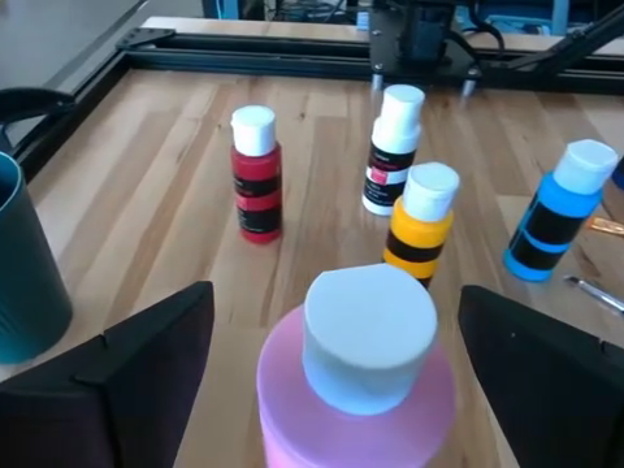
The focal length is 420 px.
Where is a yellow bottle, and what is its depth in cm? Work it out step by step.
Location: (423, 215)
Edges: (394, 211), (448, 230)
Size in the image = √((448 - 394)² + (230 - 211)²) = 57 px
Real size ≈ 3.1 cm
Depth = focal length · real size / size in the image = 420 · 3.1 / 57 = 22.8 cm
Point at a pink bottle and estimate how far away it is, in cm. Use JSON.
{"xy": [354, 364], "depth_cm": 8.2}
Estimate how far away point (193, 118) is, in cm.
44.6
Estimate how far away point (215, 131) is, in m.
0.43
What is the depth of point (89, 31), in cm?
293.9
